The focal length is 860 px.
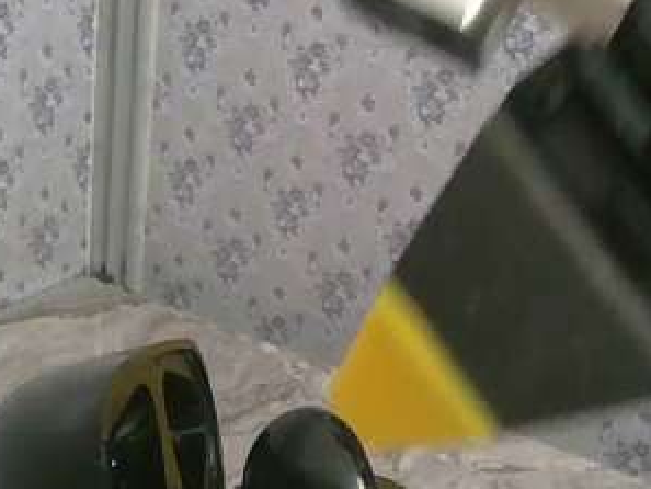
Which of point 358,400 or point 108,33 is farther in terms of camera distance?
point 108,33

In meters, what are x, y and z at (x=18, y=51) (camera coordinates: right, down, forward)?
(-0.258, -0.161, 0.732)

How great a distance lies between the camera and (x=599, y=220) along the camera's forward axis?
6.21 inches

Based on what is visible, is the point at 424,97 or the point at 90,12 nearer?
the point at 424,97

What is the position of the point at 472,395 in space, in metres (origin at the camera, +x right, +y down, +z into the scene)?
(0.027, 0.028, 0.159)

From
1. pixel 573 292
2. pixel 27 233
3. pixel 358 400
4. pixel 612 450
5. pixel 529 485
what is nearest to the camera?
pixel 573 292

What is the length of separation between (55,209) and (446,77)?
0.384 meters

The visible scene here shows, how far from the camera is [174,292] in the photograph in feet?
2.929

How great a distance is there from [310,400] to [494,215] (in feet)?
1.746

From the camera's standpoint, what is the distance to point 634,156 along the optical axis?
159mm

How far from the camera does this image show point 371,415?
0.178 m

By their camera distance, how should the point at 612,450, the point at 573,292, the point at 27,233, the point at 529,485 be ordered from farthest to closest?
the point at 27,233 > the point at 612,450 > the point at 529,485 > the point at 573,292

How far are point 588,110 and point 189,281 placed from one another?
0.745 m

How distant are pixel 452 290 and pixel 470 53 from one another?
8.0cm

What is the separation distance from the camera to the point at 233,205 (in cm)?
83.6

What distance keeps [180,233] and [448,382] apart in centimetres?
73.3

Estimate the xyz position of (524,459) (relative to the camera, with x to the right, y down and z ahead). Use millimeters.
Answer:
(150, 161, 637)

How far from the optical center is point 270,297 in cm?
84.1

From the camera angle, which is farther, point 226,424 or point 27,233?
point 27,233

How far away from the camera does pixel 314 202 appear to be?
79.5cm

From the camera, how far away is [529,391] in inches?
6.15

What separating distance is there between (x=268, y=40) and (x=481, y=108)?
201 mm

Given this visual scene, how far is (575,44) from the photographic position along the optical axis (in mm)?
162
